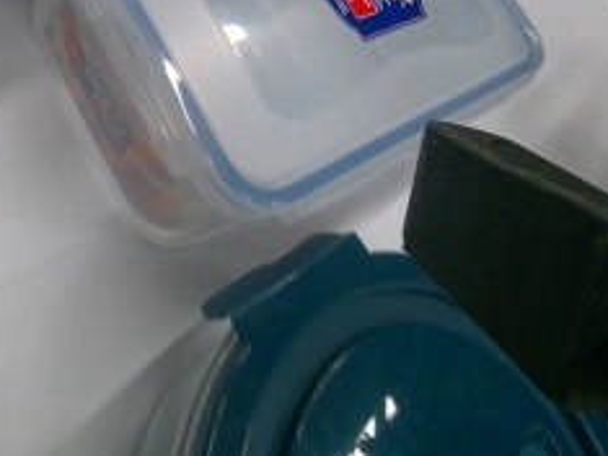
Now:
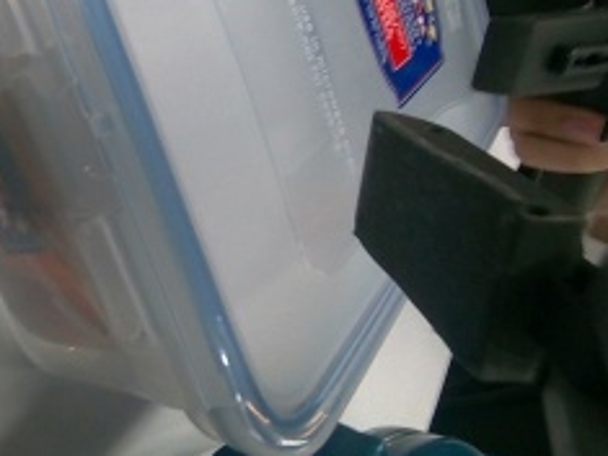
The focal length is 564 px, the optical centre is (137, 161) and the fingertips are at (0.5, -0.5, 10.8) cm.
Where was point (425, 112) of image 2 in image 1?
[401, 47]
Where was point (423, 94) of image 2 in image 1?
[395, 35]
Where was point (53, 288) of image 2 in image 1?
[141, 164]
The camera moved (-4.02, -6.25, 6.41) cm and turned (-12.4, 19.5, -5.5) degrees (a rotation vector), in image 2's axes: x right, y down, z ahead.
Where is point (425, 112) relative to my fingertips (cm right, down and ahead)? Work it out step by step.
Same point in image 1: (401, 47)
Lens distortion: small
Corrected for the turn = (401, 47) rotated by (12.4, -19.5, 5.5) degrees = (216, -54)
Parallax in x = 216 - 425 = -209 px
Pixels from centre = 216 - 137 = 79 px
Depth = (focal length × move right - pixels from centre × move ahead) / parallax = (564 × (-4.02) - 79 × 6.41) / (-209) = (-2267.28 - 506.39) / (-209) = -2773.67 / (-209) = 13.3 cm
Right of the camera = (x - centre x) × depth / focal length = (425 - 137) × 13.3 / 564 = 6.8 cm
Down from the camera = (y - centre y) × depth / focal length = (112 - 161) × 13.3 / 564 = -1.2 cm
From the fingertips = (right, down, depth) - fingertips = (6.8, -1.2, 13.3) - (0.5, -0.5, 10.8) = (6.3, -0.7, 2.5) cm
Between the fingers? no
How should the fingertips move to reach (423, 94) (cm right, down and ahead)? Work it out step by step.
Same point in image 1: (395, 35)
Lens distortion: small
Corrected for the turn = (395, 35) rotated by (12.4, -19.5, 5.5) degrees = (212, -67)
Parallax in x = 212 - 423 = -211 px
Pixels from centre = 212 - 137 = 75 px
Depth = (focal length × move right - pixels from centre × move ahead) / parallax = (564 × (-4.02) - 75 × 6.41) / (-211) = (-2267.28 - 480.75) / (-211) = -2748.03 / (-211) = 13.0 cm
Right of the camera = (x - centre x) × depth / focal length = (423 - 137) × 13.0 / 564 = 6.6 cm
Down from the camera = (y - centre y) × depth / focal length = (94 - 161) × 13.0 / 564 = -1.5 cm
From the fingertips = (right, down, depth) - fingertips = (6.6, -1.5, 13.0) - (0.5, -0.5, 10.8) = (6.1, -1.0, 2.2) cm
Between the fingers? no
